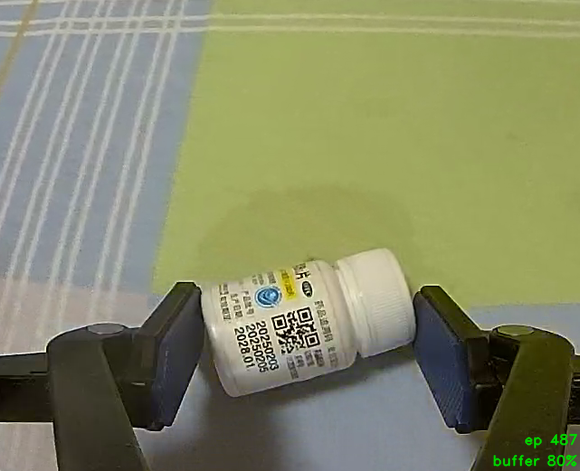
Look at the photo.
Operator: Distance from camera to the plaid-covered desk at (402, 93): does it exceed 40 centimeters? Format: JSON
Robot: {"answer": false}
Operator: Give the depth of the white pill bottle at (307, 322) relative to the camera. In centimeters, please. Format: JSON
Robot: {"answer_cm": 14}
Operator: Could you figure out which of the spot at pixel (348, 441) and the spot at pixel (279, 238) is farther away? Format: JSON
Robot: {"answer": "spot at pixel (279, 238)"}
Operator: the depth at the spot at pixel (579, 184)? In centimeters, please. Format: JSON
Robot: {"answer_cm": 19}
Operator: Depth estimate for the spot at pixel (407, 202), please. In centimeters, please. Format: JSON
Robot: {"answer_cm": 19}
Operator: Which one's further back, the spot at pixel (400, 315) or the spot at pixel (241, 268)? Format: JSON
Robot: {"answer": "spot at pixel (241, 268)"}
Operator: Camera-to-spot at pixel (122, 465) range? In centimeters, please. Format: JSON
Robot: {"answer_cm": 7}
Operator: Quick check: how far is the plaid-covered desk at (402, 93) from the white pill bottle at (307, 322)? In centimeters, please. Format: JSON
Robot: {"answer_cm": 10}
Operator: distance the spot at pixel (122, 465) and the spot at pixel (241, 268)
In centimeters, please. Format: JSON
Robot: {"answer_cm": 12}
